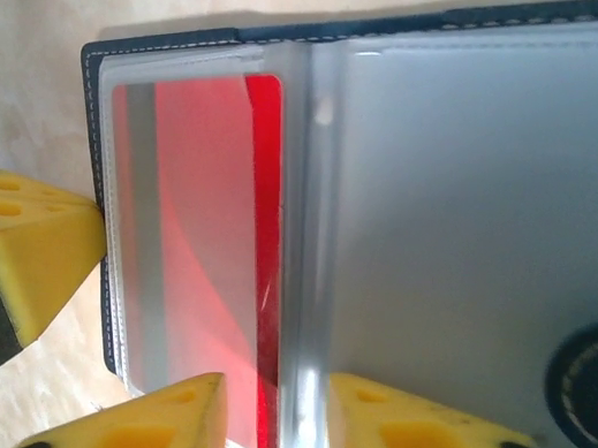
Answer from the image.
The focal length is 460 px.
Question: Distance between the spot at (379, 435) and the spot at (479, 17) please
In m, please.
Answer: 0.068

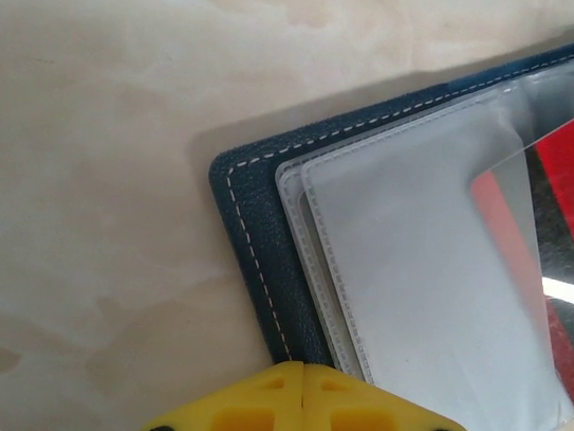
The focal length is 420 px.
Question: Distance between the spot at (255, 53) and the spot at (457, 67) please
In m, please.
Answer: 0.051

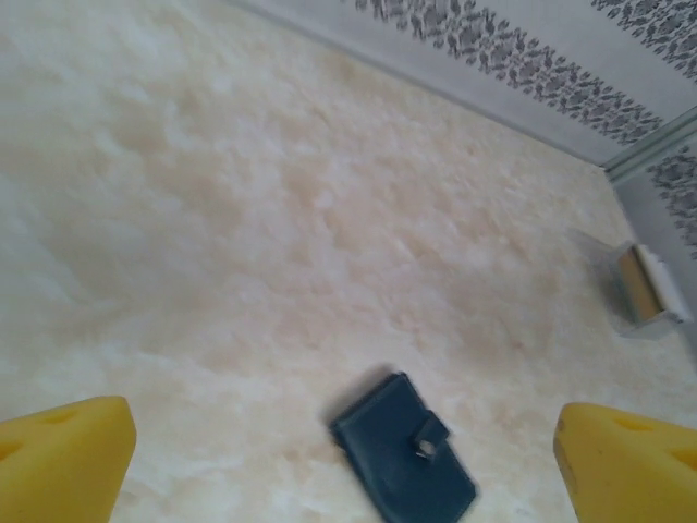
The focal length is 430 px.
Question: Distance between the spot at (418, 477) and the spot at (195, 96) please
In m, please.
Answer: 0.346

